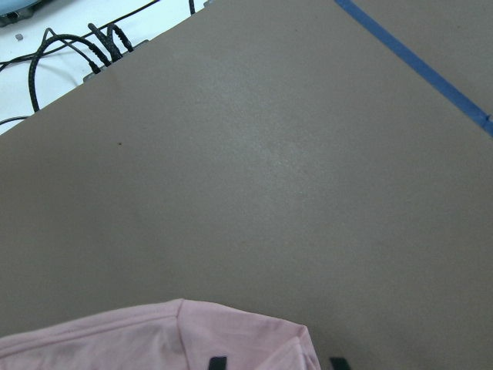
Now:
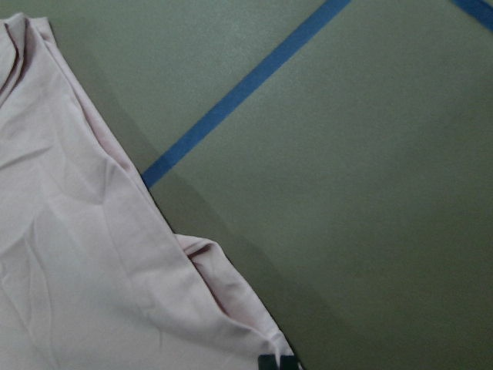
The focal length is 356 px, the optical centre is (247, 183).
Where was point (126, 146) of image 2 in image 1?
out of view
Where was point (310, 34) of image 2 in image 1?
out of view
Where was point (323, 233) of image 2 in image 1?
out of view
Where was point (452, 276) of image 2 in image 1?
out of view
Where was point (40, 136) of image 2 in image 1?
out of view
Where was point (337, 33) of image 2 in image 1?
out of view
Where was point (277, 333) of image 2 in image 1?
out of view
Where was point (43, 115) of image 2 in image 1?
out of view
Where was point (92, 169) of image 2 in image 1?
out of view
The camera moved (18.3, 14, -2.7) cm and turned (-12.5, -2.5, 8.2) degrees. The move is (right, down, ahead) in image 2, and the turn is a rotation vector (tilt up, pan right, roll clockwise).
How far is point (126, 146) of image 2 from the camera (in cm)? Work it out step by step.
Match in image 1: out of view, so can't triangulate
Estimated depth ~ 21.1 cm
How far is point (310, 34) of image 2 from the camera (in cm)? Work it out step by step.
Match in image 1: out of view, so can't triangulate
Estimated depth ~ 19.1 cm
